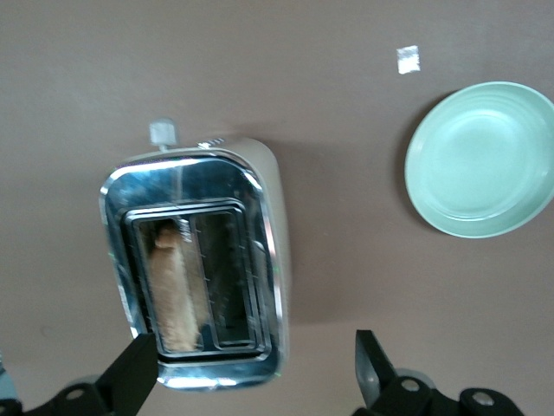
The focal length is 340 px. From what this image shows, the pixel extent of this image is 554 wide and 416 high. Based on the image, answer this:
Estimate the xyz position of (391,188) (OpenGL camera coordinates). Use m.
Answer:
(0.154, 0.032, -0.461)

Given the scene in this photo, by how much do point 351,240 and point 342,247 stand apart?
16 mm

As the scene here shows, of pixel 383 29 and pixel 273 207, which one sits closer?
pixel 273 207

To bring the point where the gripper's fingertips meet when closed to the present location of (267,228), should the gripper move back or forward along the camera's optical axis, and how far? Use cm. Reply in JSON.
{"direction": "forward", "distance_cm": 13.1}

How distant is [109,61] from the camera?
0.432m

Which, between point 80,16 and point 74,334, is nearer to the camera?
point 80,16

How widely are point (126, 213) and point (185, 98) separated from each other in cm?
21.0

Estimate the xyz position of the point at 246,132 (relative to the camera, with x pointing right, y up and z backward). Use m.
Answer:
(-0.045, 0.106, -0.450)

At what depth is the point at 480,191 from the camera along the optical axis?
448mm

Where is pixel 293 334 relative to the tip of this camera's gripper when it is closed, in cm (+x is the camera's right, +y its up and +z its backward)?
(3.3, -13.3, -36.8)

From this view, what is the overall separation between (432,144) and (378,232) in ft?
0.453

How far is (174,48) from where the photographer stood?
42.5cm

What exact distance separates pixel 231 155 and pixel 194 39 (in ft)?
0.752

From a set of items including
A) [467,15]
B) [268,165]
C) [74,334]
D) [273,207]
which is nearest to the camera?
[273,207]

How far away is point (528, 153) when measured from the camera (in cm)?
43.0

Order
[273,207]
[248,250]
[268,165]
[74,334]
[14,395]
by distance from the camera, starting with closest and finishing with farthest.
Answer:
[248,250] → [273,207] → [268,165] → [74,334] → [14,395]

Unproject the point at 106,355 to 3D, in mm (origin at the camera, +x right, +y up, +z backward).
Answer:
(-291, -243, -560)

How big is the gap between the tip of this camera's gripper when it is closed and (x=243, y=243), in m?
0.142

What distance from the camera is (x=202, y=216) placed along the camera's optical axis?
0.982 ft

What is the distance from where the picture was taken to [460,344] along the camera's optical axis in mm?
522

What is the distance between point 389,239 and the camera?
481 mm

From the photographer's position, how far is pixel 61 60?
1.426 ft

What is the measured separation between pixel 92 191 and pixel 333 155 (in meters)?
0.348

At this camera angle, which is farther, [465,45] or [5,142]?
[5,142]

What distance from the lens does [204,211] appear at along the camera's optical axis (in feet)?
0.953

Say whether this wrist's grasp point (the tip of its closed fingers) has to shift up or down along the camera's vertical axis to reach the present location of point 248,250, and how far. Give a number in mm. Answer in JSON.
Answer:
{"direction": "up", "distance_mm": 28}

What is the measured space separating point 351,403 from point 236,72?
21.65 inches
